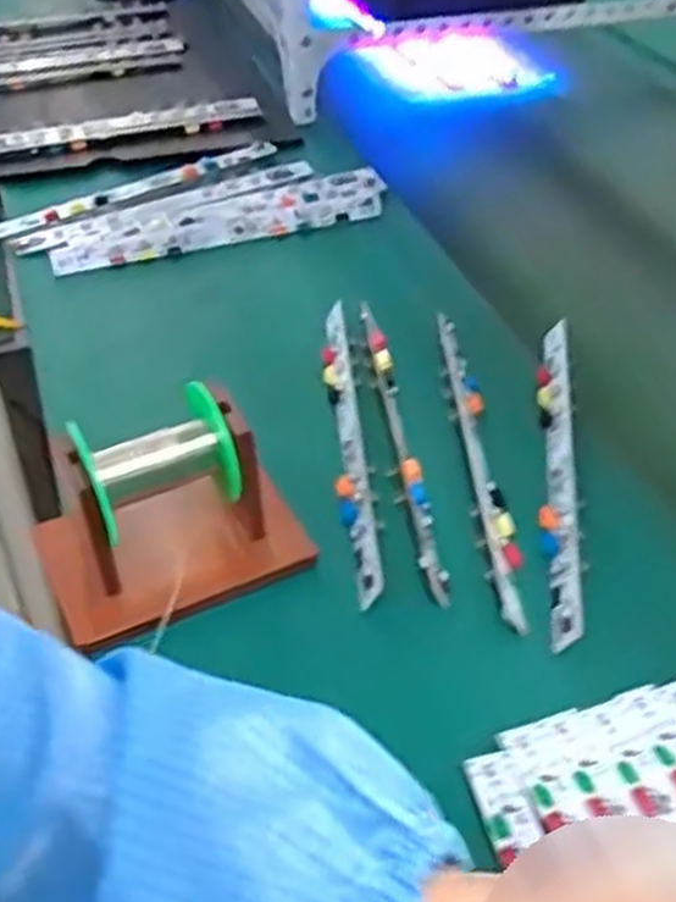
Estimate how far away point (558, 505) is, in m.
0.599
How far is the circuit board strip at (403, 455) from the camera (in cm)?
62.2
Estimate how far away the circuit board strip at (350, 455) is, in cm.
63.2
